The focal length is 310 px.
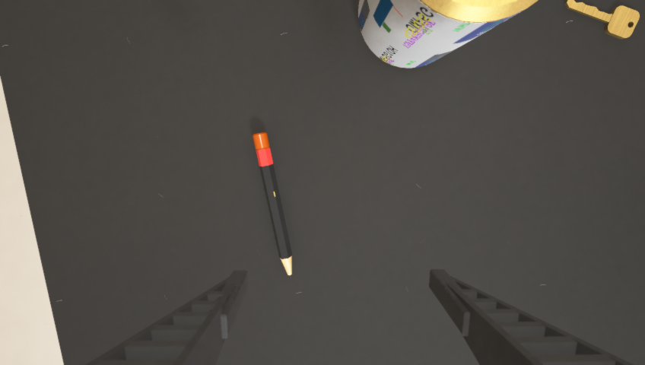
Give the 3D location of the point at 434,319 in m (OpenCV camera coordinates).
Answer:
(0.095, 0.117, 0.264)

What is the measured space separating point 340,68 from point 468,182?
132 mm

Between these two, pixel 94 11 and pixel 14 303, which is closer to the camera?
pixel 94 11

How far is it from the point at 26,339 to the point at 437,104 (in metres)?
1.50

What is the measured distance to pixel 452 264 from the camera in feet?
0.83

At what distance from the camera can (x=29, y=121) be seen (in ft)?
0.77

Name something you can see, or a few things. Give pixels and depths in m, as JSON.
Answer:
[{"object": "pencil", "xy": [273, 199], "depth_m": 0.235}, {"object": "key", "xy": [611, 20], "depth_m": 0.217}]

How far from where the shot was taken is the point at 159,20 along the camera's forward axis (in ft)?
0.72

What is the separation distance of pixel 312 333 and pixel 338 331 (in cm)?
2.3

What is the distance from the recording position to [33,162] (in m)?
0.24

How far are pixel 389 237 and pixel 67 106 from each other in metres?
0.27

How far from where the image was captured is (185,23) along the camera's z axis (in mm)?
221

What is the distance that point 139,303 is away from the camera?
0.26 m

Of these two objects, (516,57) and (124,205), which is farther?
(124,205)

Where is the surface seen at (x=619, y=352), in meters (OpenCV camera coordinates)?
(0.257, 0.147, 0.269)

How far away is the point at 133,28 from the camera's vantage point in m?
0.22

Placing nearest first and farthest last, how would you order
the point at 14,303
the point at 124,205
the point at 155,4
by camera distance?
1. the point at 155,4
2. the point at 124,205
3. the point at 14,303

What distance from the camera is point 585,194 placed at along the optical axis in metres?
0.24
